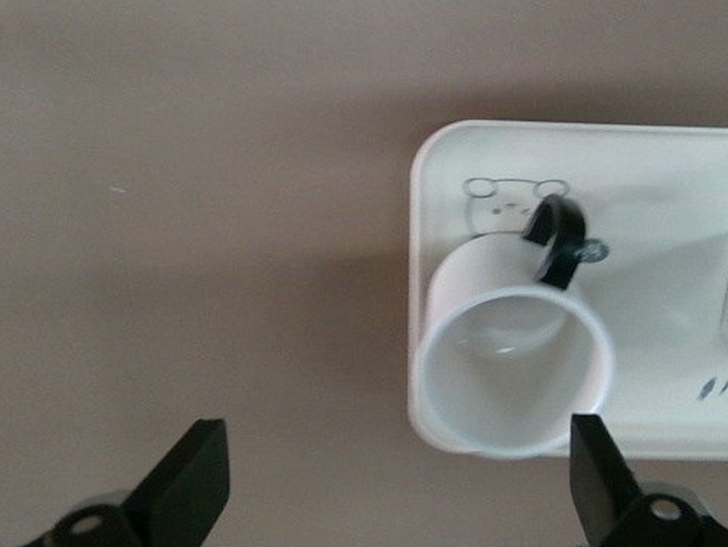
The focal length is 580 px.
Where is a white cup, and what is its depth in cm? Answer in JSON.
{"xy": [516, 354], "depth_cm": 36.9}
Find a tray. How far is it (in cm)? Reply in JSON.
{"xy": [668, 195], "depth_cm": 33.8}
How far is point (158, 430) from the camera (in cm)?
39.1
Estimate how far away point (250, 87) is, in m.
0.322
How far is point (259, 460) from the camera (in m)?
0.398
